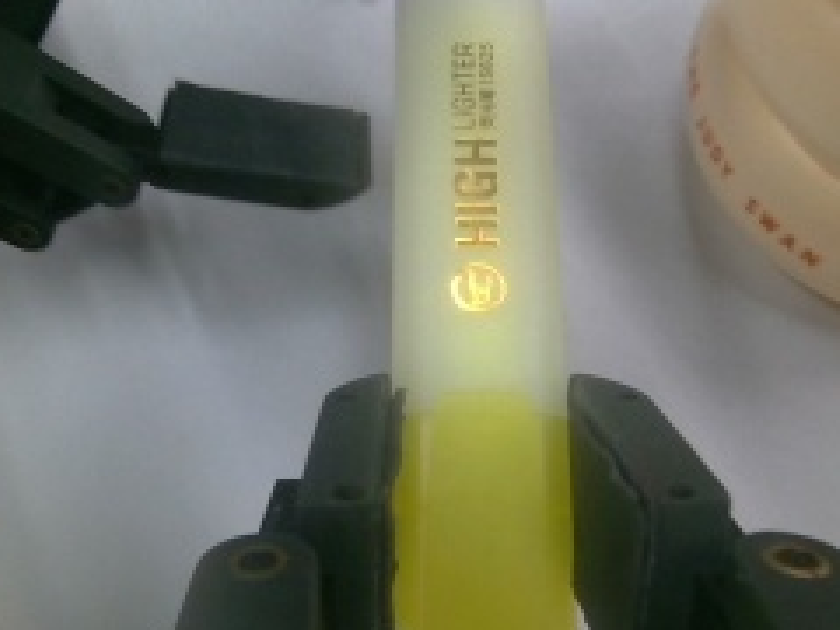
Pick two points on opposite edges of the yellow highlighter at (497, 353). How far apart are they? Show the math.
Physical size ~ 1.9 cm
Edge pixels: (393, 353), (561, 353)
Size in pixels = 561 - 393 = 168 px
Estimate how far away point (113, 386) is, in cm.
17.4
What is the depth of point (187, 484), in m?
0.164
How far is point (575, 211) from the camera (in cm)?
17.1
